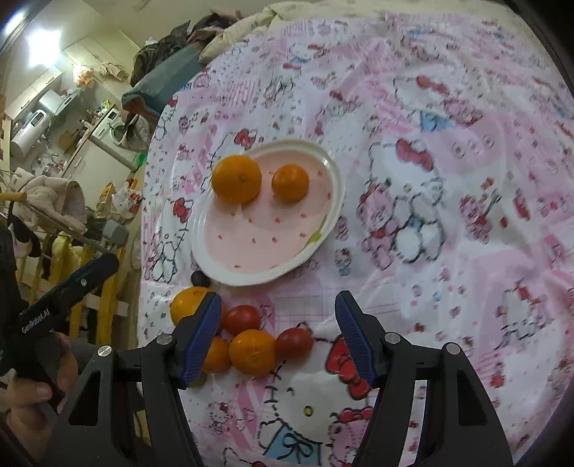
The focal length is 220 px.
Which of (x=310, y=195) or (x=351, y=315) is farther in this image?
(x=310, y=195)

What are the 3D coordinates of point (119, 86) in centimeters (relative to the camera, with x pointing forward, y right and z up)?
(177.0, -205.9, 198.0)

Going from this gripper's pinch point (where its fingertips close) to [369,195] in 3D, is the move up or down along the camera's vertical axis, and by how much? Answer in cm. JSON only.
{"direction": "up", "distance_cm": 7.8}

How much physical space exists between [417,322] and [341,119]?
0.26 m

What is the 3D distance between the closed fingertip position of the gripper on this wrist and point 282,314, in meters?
0.08

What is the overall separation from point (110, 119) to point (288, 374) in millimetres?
3052

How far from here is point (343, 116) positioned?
0.864 feet

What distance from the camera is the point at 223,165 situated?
0.26 meters

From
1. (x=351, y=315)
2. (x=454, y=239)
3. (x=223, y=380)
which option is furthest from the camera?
(x=223, y=380)

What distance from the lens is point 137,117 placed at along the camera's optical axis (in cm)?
62.7

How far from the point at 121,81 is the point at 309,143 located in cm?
325.4

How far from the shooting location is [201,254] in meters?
0.25

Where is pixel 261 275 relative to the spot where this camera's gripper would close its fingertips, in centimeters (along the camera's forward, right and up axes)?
(7.1, -1.6, 0.3)

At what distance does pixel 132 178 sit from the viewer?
1973 millimetres

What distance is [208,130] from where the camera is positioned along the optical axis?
39.1 cm

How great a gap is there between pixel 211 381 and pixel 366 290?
18.3 cm

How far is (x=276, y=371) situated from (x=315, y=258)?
0.371ft

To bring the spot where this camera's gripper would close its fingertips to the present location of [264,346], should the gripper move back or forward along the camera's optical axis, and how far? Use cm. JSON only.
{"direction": "forward", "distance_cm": 4.3}

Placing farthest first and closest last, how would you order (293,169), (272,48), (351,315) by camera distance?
1. (272,48)
2. (293,169)
3. (351,315)

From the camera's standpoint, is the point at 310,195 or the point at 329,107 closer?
the point at 310,195

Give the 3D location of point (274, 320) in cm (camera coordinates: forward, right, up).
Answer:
(20.4, -0.3, -7.9)

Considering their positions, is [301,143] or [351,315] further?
[301,143]

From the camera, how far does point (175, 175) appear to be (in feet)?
1.18

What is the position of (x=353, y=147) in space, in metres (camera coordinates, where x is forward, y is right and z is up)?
(0.235, 0.088, 0.108)

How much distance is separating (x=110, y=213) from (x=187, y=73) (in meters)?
1.66

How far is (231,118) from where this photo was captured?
0.39 meters

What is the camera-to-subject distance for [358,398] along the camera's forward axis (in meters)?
0.12
